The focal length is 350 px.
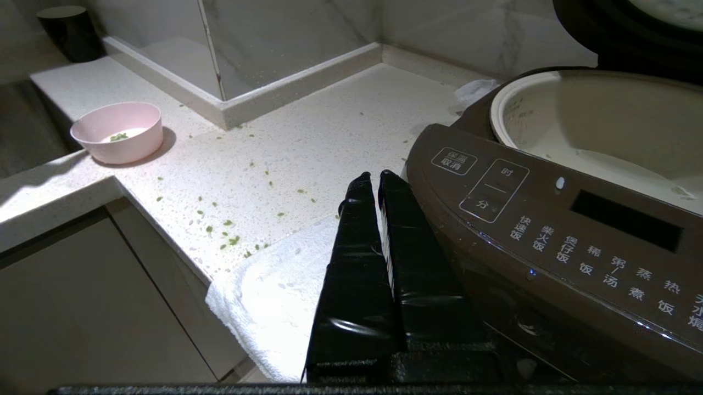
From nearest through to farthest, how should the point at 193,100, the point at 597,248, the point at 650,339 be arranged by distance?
1. the point at 650,339
2. the point at 597,248
3. the point at 193,100

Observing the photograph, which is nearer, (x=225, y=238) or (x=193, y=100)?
(x=225, y=238)

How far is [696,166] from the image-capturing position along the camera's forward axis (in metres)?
0.329

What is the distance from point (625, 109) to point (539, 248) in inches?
11.86

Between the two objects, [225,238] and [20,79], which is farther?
[20,79]

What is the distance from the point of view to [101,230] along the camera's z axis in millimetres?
535

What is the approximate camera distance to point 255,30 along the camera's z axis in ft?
1.809

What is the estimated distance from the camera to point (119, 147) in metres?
0.486

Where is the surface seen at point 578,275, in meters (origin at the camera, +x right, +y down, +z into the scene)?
(0.093, 0.030, 0.141)

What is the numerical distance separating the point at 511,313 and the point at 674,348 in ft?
0.180

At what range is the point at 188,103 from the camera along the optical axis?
2.066 feet

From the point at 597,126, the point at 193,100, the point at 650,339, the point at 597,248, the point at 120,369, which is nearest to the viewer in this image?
the point at 650,339

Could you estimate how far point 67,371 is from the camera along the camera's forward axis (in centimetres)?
62.0

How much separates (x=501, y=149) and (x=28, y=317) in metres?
0.682

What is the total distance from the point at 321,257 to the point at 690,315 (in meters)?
0.300

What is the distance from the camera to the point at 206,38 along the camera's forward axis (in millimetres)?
504

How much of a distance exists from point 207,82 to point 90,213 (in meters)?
0.265

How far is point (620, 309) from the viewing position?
13.0 cm

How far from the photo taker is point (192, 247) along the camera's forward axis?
1.319 ft

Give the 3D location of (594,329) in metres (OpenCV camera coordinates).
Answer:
(0.093, 0.049, 0.133)

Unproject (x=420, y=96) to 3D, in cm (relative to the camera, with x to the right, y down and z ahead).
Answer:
(13.4, -20.1, 67.4)

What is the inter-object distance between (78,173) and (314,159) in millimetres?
337
